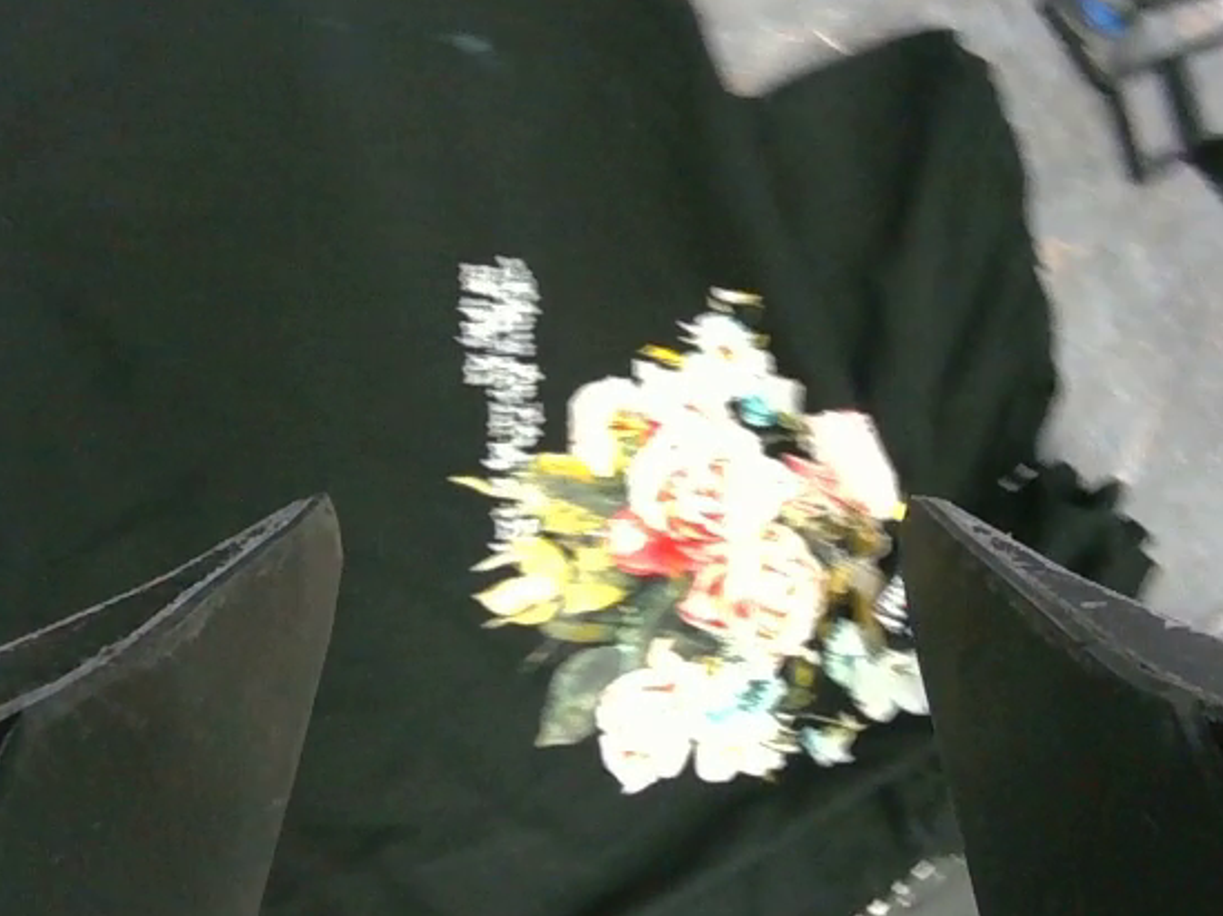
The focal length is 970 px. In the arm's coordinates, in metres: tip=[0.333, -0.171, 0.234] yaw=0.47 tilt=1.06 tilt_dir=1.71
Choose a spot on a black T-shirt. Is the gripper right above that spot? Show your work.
Black T-shirt: pixel (272, 199)
Spot straight below the gripper: (318, 502)
Gap right in the image ≈ -0.018 m
Gap up in the image ≈ 0.106 m
Image right, in the arm's axes = (cos(yaw), sin(yaw)) = (cos(0.47), sin(0.47)) = (0.892, 0.453)
Image up, in the arm's axes = (-sin(yaw), cos(yaw)) = (-0.453, 0.892)
Move = gap right × image right + gap up × image up = -0.018 × (0.892, 0.453) + 0.106 × (-0.453, 0.892) = (-0.064, 0.086) m
Target = tip + move = (0.333, -0.171) + (-0.064, 0.086) = (0.269, -0.085) m
Distance to move = √((-0.064)² + 0.086²) = 0.107 m
Lined up (within 0.02 m)? 0.107 ≥ 0.02, so no
